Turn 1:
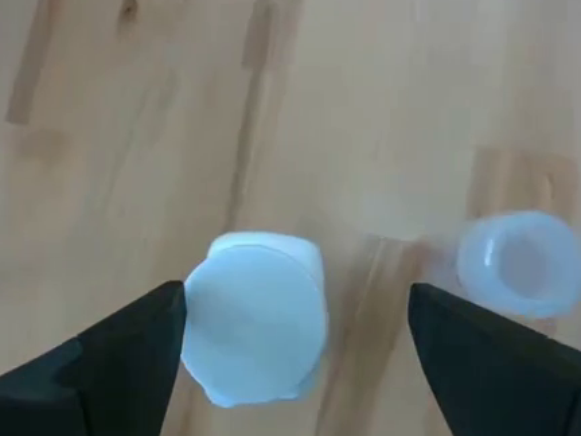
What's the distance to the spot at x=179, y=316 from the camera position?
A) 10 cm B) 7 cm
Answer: A)
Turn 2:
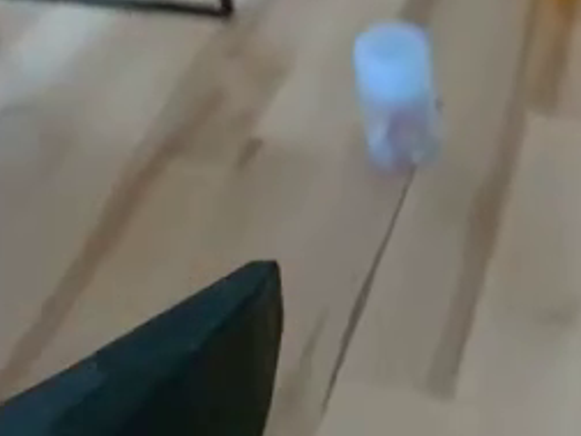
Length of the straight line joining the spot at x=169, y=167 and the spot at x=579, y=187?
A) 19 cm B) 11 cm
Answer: A)
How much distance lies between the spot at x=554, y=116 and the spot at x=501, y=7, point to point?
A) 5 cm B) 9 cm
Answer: B)
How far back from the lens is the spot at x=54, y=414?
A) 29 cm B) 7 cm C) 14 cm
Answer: B)
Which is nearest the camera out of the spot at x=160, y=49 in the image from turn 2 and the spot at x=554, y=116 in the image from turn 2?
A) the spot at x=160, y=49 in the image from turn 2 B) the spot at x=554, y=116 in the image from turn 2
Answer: B)
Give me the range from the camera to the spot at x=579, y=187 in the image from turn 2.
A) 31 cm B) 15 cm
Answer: A)
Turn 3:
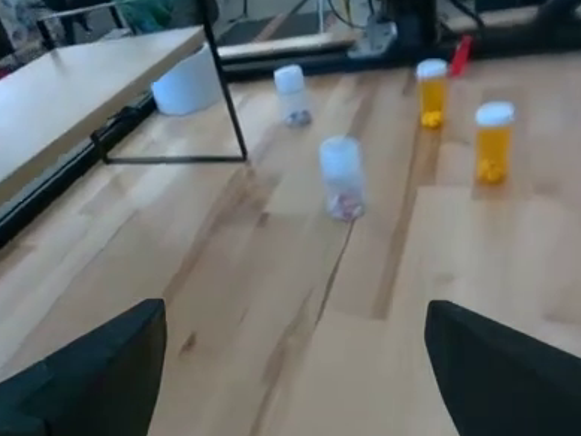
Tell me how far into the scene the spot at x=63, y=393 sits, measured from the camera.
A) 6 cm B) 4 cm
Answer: A)
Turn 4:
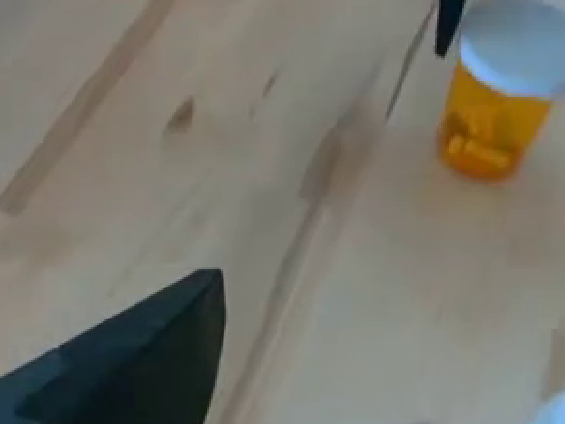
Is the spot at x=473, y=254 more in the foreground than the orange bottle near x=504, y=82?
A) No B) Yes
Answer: A)
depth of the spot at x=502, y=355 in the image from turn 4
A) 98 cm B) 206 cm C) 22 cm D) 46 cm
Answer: C)
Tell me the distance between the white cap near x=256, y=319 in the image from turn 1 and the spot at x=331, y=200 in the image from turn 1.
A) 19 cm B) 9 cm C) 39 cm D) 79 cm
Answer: B)
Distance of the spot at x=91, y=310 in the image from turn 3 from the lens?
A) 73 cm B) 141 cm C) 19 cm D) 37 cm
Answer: D)
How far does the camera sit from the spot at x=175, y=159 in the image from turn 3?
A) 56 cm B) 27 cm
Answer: A)
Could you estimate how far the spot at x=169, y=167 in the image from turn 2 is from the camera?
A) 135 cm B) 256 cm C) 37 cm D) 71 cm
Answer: C)
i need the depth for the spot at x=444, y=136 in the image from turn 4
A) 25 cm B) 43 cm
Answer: A)
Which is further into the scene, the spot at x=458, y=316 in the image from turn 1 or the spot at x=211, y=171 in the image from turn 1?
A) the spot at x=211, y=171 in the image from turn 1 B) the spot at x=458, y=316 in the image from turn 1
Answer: A)
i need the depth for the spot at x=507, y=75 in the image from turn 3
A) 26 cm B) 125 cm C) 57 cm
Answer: C)
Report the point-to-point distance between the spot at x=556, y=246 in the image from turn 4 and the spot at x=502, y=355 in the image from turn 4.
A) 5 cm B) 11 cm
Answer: A)
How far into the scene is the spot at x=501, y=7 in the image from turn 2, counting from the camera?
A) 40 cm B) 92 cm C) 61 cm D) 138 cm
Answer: A)
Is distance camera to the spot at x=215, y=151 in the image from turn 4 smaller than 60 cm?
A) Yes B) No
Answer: A)
